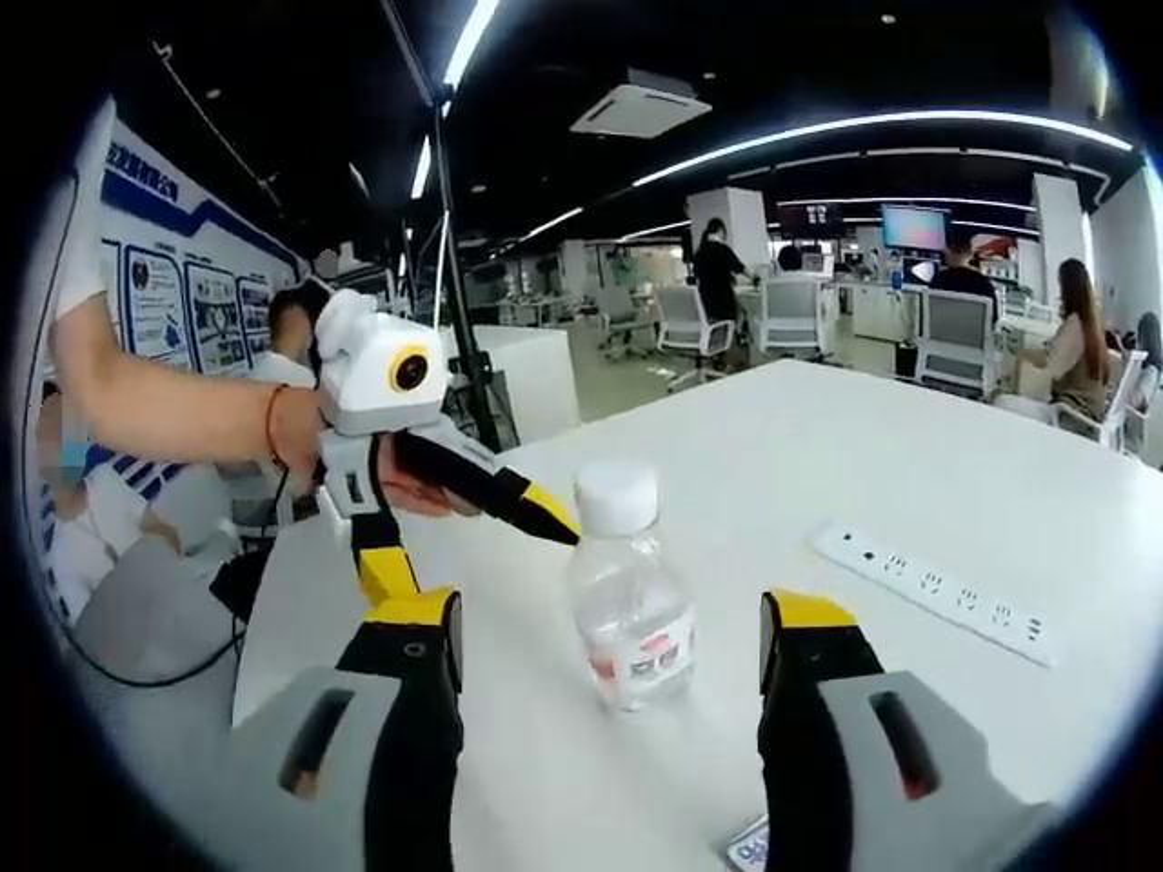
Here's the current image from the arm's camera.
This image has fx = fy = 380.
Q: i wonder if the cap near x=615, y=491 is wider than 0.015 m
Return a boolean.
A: true
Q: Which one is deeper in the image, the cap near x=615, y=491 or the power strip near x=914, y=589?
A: power strip
